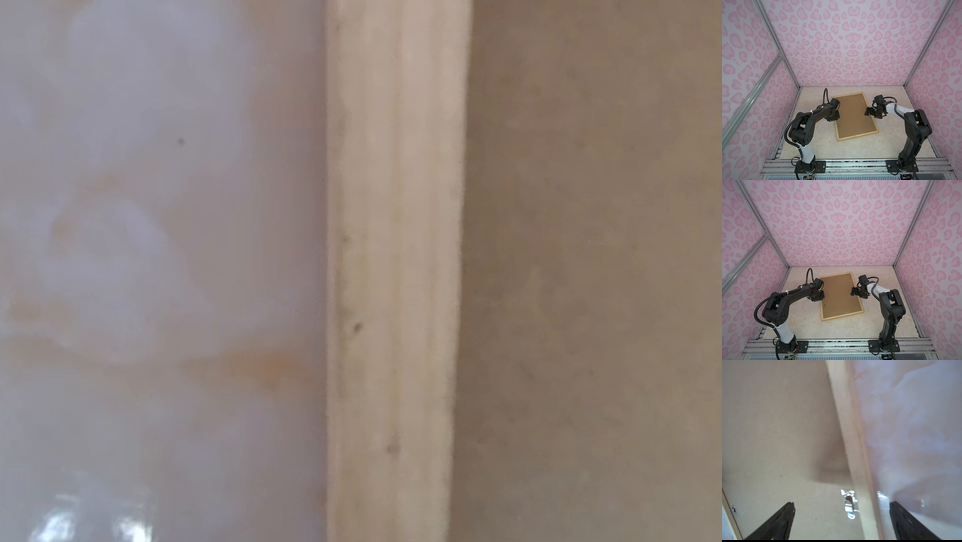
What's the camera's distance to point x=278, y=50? Roughly 0.090 meters from the viewpoint.
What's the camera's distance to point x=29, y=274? Roughly 0.093 meters from the viewpoint.
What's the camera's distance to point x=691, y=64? Roughly 0.090 meters from the viewpoint.
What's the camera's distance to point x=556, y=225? Roughly 0.094 meters from the viewpoint.
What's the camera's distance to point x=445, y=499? Roughly 0.079 meters from the viewpoint.
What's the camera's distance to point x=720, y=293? Roughly 0.096 meters from the viewpoint.
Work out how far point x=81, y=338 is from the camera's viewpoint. That's 0.095 meters.
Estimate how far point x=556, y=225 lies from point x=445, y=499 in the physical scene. I'd say 0.040 meters.
